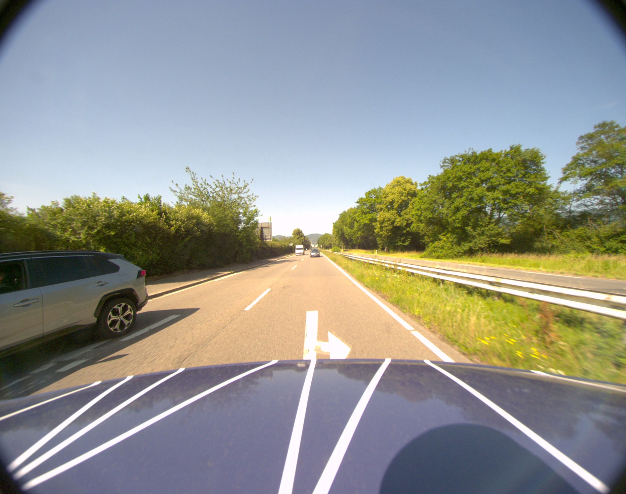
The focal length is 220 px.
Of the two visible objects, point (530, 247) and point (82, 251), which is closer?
point (82, 251)

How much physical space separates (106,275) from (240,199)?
62.6ft

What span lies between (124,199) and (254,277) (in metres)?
8.82

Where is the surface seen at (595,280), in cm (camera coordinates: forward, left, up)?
(1297, -1662, -185)

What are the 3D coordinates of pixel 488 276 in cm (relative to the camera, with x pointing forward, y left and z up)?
(1772, -1406, -217)

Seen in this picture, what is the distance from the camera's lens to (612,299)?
9.00m

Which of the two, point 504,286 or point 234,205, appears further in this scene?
point 234,205

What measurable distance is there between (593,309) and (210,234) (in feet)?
63.2

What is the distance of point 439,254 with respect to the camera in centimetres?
2841

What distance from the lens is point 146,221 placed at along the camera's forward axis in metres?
11.1

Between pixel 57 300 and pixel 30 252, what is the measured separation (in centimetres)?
678

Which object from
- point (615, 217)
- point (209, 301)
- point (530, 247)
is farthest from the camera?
point (530, 247)

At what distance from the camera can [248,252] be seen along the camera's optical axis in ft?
83.1

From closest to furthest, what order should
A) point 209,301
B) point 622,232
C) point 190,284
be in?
point 209,301
point 190,284
point 622,232

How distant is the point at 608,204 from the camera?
21.3 meters

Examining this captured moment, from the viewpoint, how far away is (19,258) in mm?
6958

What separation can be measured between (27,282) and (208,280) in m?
9.69

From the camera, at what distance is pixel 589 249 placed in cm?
2127

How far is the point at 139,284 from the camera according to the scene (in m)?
4.85

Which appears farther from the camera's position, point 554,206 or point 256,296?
point 554,206

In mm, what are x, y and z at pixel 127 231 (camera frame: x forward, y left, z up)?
(9921, 8441, 798)

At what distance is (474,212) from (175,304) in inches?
1008

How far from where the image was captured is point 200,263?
1558cm
